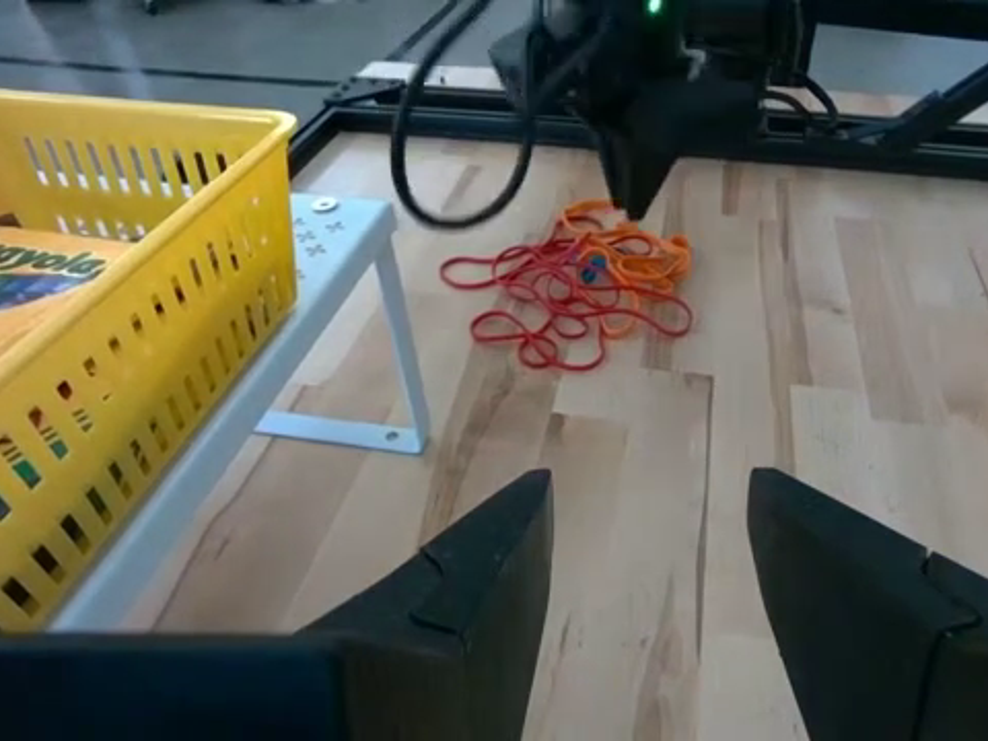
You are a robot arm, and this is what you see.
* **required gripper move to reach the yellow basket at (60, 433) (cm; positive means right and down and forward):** (-11.3, -0.2, 1.8)
